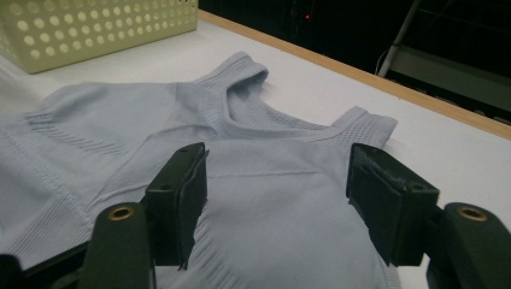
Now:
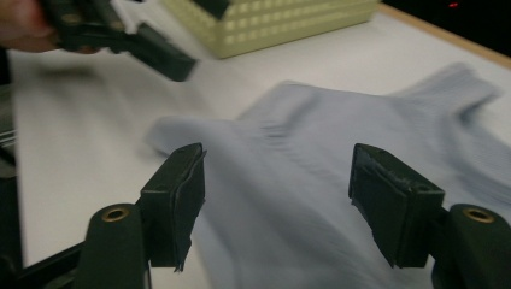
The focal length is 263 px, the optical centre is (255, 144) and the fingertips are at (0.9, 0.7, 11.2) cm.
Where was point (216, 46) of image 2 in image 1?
[22, 61]
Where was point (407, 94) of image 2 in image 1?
[202, 80]
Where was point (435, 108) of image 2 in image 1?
[218, 87]
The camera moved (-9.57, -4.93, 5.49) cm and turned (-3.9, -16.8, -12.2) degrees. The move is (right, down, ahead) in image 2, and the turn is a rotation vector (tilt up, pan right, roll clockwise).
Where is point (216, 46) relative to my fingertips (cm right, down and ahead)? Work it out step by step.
Same point in image 1: (22, 61)
Lens distortion: small
With the camera's turn undone = (22, 61) rotated by (3.9, 16.8, 12.2) degrees = (149, 24)
Parallax in x = 149 - 216 = -67 px
Pixels from centre = 149 - 255 = -106 px
Depth = (focal length * move right - pixels from centre * move ahead) / parallax = (263 * (-9.57) - (-106) * 5.49) / (-67) = (-2516.91 - (-581.94)) / (-67) = -1934.97 / (-67) = 28.9 cm
Right of the camera = (x - centre x) * depth / focal length = (216 - 255) * 28.9 / 263 = -4.3 cm
Down from the camera = (y - centre y) * depth / focal length = (46 - 144) * 28.9 / 263 = -10.8 cm
From the fingertips = (right, down, depth) - fingertips = (-4.3, -10.8, 28.9) - (0.9, 0.7, 11.2) = (-5.2, -11.5, 17.7) cm
Between the fingers? no
